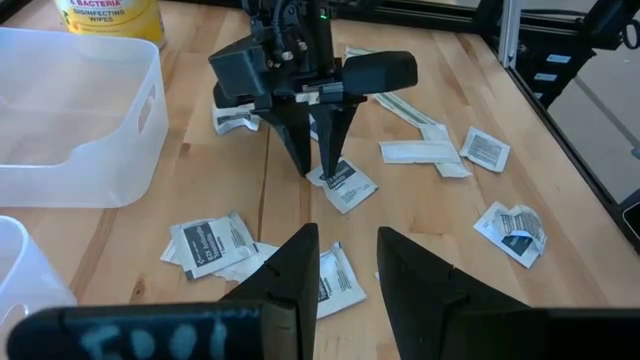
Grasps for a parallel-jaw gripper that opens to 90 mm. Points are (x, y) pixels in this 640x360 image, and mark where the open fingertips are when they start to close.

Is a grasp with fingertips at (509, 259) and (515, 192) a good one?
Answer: Yes

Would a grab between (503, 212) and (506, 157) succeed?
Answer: No

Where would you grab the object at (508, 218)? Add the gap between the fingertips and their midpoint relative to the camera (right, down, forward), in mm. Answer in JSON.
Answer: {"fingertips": [[482, 221], [555, 233]], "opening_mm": 73, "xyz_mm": [189, 42, 310]}

